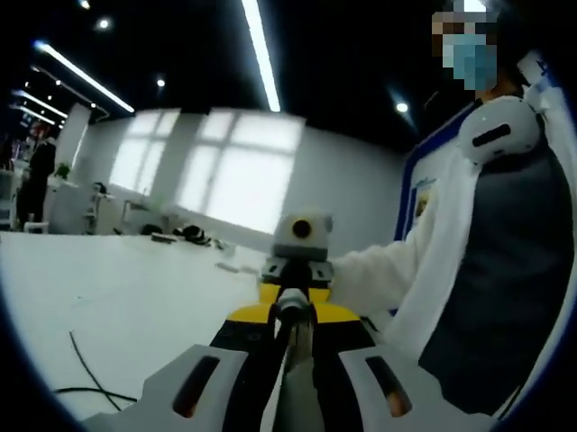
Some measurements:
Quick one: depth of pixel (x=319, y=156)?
257.0 centimeters
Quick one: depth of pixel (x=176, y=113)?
269.1 centimeters
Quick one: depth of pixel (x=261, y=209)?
256.0 centimeters
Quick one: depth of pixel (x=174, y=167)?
262.1 centimeters
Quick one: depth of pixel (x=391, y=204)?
248.0 centimeters
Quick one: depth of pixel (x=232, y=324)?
7.7 centimeters
